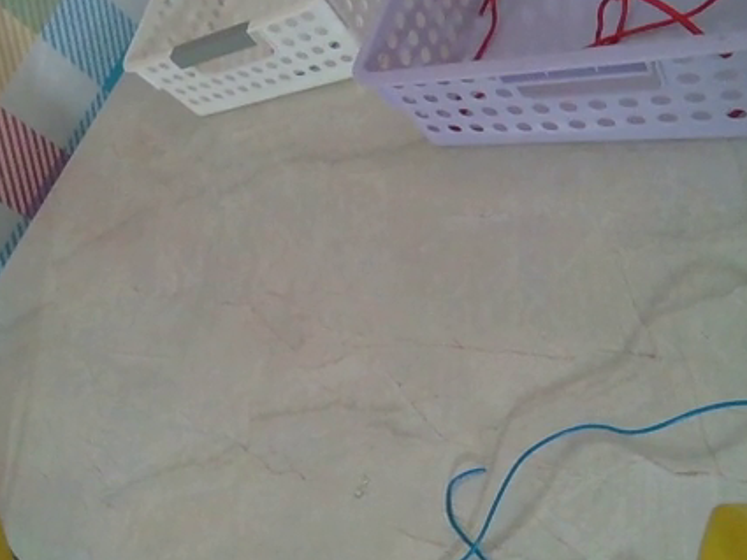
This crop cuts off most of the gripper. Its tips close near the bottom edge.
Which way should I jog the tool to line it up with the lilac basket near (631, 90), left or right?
Right, no doubt.
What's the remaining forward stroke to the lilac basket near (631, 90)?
Close to 25.8 cm.
